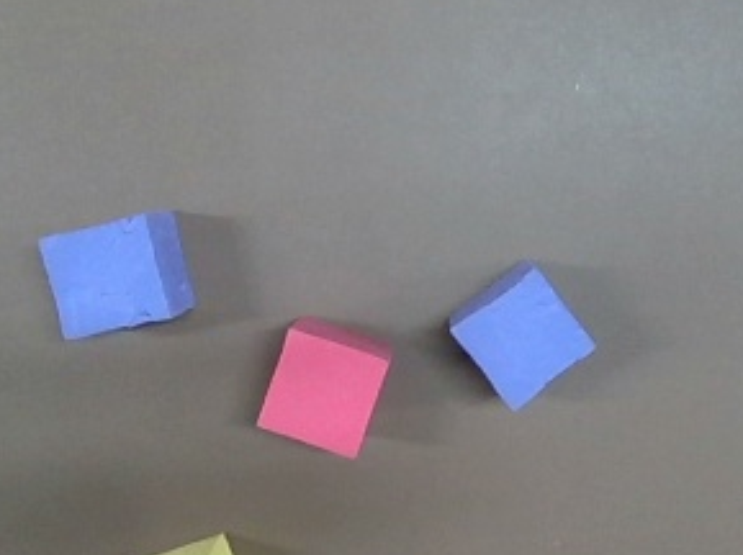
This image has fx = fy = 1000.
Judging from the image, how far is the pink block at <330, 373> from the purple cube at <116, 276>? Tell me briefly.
Looks like 13.1 cm.
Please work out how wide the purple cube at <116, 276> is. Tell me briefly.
7.5 cm wide.
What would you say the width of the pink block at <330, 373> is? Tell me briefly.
The pink block at <330, 373>: about 5.9 cm.
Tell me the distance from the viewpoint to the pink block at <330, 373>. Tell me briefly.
55.8 cm or so.
